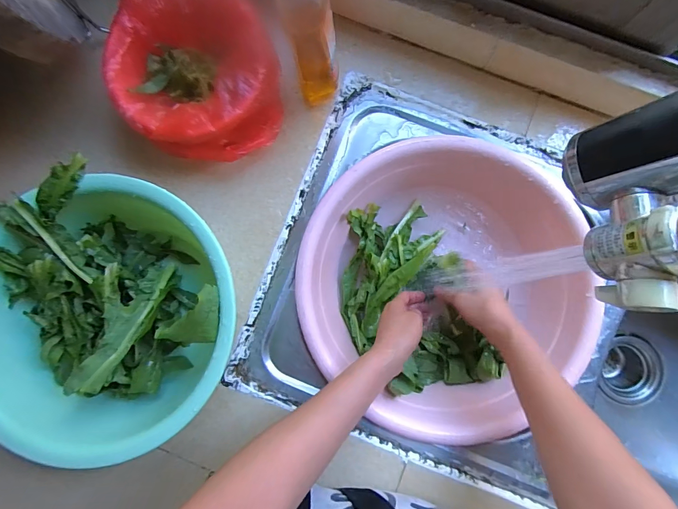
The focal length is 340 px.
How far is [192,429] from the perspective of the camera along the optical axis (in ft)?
1.387

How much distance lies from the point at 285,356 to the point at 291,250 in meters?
0.130

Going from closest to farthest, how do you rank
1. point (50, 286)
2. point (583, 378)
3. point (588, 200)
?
point (588, 200), point (50, 286), point (583, 378)

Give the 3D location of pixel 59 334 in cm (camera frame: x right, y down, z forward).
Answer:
(-29.2, 8.3, 38.0)

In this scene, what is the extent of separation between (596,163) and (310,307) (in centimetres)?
31.8

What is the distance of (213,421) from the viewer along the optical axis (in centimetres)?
42.3

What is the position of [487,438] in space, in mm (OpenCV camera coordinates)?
(178, 218, 412)

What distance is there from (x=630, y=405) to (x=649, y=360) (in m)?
0.081

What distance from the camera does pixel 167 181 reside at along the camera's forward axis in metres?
0.435

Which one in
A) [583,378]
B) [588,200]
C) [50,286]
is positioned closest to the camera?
[588,200]

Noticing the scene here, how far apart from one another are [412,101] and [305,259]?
0.246 meters

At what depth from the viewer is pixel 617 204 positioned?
0.725ft

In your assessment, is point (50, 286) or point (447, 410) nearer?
point (50, 286)

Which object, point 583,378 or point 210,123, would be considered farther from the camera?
point 583,378

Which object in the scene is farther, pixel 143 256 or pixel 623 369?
pixel 623 369

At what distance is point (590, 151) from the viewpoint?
225 millimetres

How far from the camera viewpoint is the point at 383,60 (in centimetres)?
43.6

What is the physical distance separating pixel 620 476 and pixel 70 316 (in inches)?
20.62

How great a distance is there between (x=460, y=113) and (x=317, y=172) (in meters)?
0.200

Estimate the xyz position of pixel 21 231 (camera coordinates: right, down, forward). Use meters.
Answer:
(-0.305, -0.023, 0.346)

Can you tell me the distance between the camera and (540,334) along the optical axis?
459mm

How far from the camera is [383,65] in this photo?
435 millimetres

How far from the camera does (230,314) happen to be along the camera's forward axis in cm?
33.7
